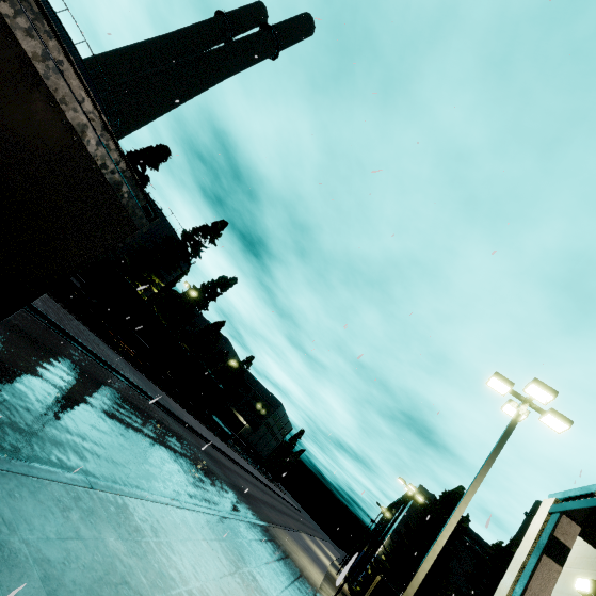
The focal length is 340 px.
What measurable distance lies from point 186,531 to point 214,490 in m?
10.9

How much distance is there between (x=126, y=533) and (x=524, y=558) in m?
9.54

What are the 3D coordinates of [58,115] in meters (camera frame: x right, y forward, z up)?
(-1.63, 2.45, 1.24)

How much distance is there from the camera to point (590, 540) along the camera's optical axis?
405cm

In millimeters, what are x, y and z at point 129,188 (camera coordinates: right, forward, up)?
(-1451, 3072, 948)

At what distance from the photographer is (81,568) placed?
202 inches

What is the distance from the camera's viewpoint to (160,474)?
1330cm

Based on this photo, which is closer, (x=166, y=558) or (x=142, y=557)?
(x=142, y=557)

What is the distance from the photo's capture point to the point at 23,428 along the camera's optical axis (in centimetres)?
764

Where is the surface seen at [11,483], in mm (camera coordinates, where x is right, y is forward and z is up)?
(-4366, 5374, -2848)

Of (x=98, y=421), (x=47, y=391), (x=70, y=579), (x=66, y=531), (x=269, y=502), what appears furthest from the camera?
(x=269, y=502)

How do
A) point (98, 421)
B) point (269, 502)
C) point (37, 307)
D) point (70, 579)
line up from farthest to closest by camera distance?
1. point (269, 502)
2. point (37, 307)
3. point (98, 421)
4. point (70, 579)

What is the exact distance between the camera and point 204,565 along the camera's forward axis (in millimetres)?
9052

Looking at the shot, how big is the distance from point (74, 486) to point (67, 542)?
165 cm

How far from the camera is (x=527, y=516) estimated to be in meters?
49.8

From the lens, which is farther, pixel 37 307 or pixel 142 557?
pixel 37 307

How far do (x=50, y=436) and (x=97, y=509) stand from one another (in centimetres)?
257

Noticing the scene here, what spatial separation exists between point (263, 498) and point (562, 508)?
145ft

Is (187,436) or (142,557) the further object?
(187,436)

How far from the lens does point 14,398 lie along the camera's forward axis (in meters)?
8.35

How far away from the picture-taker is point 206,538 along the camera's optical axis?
10.9 meters

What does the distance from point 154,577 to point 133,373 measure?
23238mm

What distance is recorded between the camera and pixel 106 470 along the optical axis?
9.43m
